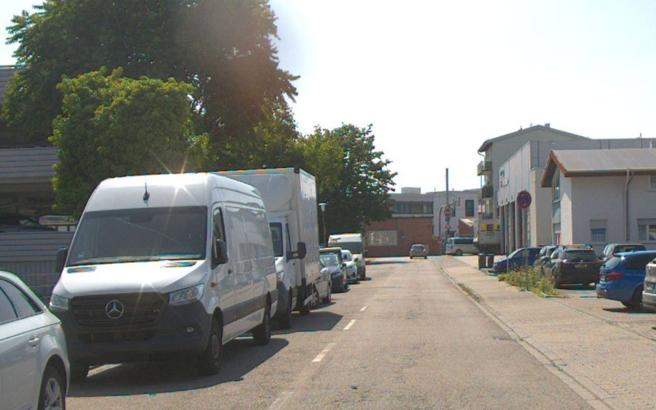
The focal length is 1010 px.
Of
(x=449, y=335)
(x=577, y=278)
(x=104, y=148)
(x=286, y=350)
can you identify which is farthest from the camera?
(x=577, y=278)

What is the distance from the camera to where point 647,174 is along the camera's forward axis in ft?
183

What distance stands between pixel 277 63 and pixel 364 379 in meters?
26.8

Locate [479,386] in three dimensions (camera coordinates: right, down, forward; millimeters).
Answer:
(1832, 2101, 12095)

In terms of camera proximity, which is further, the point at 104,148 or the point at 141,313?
the point at 104,148

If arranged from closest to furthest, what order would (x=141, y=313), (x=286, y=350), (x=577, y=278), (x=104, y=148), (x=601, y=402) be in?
(x=601, y=402), (x=141, y=313), (x=286, y=350), (x=104, y=148), (x=577, y=278)

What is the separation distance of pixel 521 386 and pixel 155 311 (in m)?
4.45

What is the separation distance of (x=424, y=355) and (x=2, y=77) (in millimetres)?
30797

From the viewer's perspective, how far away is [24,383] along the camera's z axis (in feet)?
25.0

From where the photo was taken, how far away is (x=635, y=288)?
2390 cm

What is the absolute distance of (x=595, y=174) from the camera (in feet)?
184

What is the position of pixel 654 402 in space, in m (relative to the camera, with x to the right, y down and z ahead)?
(3.37, 1.95, 10.10)

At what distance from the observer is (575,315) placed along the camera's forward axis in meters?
22.7

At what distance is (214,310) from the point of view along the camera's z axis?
12804mm

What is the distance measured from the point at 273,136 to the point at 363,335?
40062 millimetres

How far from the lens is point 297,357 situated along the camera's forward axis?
15.9 meters

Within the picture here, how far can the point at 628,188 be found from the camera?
183 feet

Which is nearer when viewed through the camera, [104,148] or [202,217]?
[202,217]

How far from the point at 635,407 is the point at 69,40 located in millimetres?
28744

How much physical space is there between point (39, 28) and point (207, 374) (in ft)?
86.8

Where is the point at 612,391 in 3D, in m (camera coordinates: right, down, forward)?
(3.22, 2.01, 11.13)

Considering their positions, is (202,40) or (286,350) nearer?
(286,350)

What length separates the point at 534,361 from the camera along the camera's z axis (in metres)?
14.7
